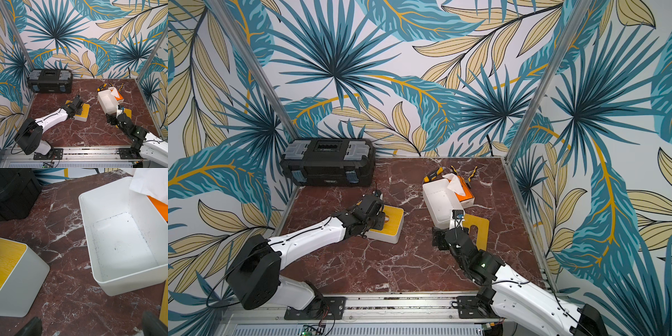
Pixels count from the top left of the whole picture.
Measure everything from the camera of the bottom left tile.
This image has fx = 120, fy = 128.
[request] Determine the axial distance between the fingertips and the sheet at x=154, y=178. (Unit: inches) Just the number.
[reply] 6.4
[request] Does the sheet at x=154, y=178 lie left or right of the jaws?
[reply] right
